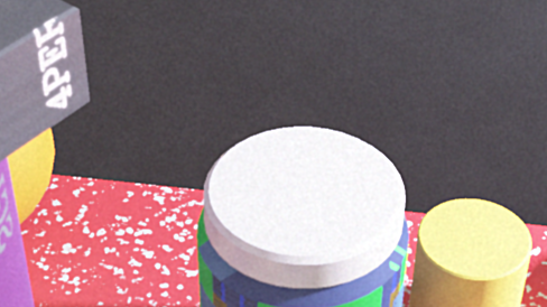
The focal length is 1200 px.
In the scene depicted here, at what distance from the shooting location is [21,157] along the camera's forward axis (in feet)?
1.626

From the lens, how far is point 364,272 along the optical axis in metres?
0.396

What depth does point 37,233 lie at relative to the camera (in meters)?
0.536

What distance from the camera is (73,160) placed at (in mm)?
909

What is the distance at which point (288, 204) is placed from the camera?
40.2cm

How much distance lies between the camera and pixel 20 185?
0.498 meters

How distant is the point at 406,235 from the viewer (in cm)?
41.8

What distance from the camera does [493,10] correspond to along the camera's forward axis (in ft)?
2.515

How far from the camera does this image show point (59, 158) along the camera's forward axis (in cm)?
91.0
